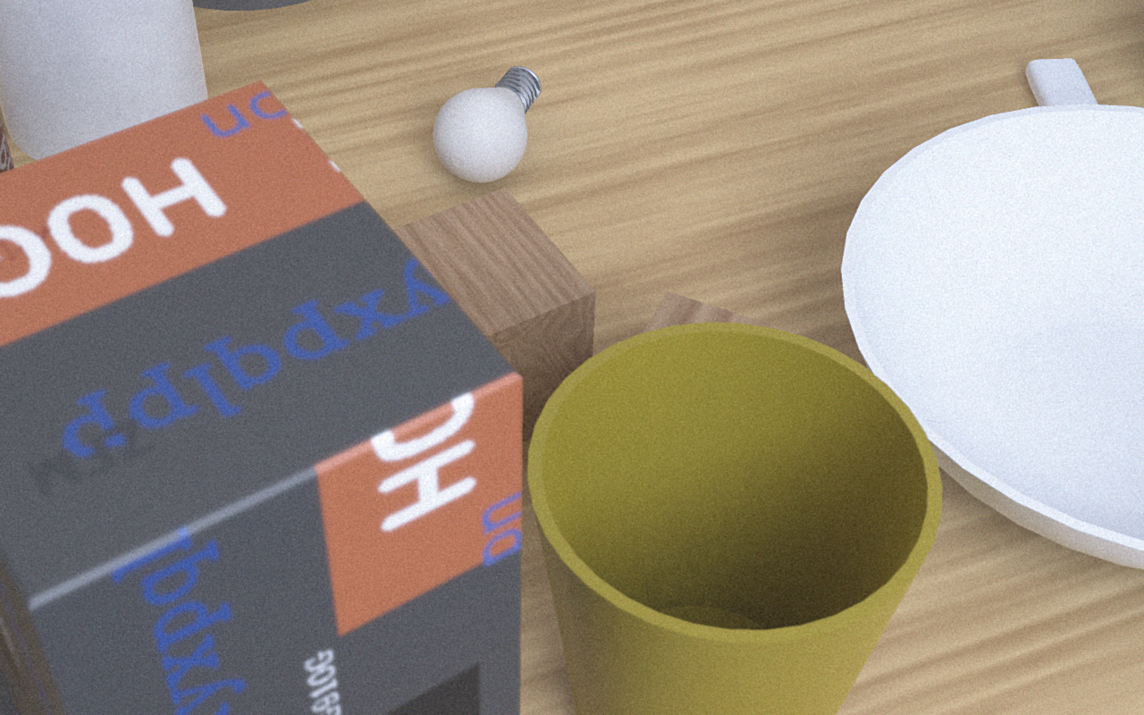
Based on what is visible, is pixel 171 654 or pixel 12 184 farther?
pixel 12 184

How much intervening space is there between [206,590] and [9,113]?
37.7cm

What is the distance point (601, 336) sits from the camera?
504mm

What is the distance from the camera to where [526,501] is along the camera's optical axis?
46.0cm

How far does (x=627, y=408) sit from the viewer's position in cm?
38.3

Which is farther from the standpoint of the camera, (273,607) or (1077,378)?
(1077,378)

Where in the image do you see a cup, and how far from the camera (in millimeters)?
(727,520), 413 millimeters

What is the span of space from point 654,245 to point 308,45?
0.521 ft

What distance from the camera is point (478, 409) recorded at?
0.224m

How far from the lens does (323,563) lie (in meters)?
0.225

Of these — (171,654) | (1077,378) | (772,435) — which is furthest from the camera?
(1077,378)

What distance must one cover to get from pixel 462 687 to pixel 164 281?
8.3 cm

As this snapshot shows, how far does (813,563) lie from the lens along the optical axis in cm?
40.4

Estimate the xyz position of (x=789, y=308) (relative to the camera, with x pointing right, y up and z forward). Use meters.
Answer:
(0.067, 0.015, 0.515)

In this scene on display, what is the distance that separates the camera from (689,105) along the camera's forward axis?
0.583 meters

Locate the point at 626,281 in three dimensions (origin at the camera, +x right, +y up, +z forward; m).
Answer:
(0.017, 0.024, 0.521)

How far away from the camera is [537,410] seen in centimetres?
46.8

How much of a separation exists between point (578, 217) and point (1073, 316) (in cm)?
15.8
